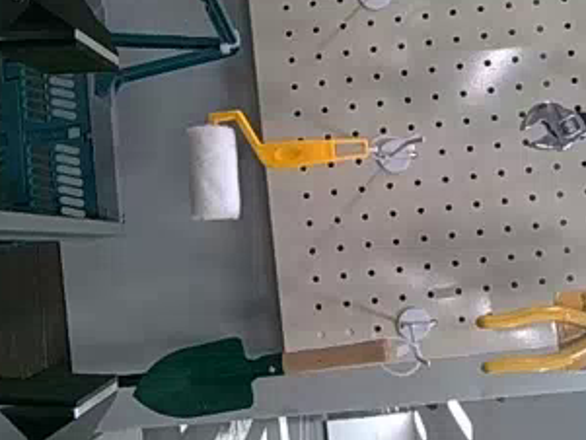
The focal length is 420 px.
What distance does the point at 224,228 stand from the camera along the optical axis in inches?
19.17

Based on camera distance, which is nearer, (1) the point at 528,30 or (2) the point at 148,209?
(1) the point at 528,30

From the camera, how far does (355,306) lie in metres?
0.43

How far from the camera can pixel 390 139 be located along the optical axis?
432 millimetres

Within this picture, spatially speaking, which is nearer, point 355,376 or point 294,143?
point 294,143

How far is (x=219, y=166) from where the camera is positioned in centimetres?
36.1

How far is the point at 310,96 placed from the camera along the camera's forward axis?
0.44 m

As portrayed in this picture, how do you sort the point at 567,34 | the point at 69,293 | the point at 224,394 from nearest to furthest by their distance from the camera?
the point at 224,394 → the point at 567,34 → the point at 69,293

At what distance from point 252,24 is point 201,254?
25.8 cm

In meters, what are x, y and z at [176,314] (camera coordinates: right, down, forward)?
(-0.133, 0.109, 0.492)

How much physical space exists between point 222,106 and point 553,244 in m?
0.39

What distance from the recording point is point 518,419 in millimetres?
939

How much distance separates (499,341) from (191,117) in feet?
1.36

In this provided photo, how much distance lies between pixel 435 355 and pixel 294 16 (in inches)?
15.15

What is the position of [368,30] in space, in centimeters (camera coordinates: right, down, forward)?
(8.0, -20.0, 43.9)

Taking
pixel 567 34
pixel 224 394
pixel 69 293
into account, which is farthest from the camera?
pixel 69 293

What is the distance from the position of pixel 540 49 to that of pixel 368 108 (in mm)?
188

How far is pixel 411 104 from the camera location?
0.43 m

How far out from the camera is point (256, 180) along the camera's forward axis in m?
0.48

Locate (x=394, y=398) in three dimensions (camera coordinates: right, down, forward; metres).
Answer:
(0.112, 0.198, 0.456)

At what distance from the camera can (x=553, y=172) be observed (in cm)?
41.3

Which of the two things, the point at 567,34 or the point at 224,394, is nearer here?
the point at 224,394

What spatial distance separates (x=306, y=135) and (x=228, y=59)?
139 mm
